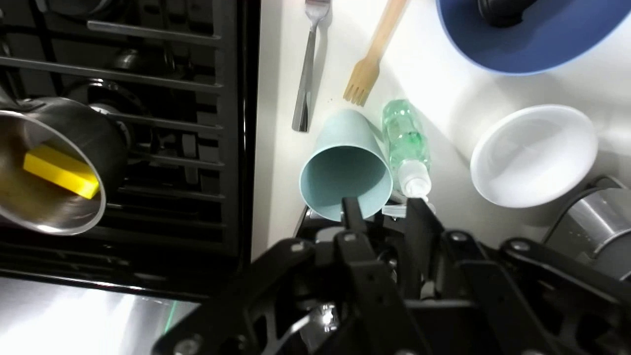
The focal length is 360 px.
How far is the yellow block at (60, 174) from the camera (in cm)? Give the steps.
Physical size ≈ 3.7 cm
Endpoints: (56, 185), (69, 156)
Size in the image = √((69 - 56)² + (185 - 156)²) = 32 px
Distance = focal length × physical size / size in the image = 360 × 3.7 / 32 = 41.6 cm
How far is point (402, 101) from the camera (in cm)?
40.9
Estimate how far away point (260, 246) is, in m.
0.578
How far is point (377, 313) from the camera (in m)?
0.082
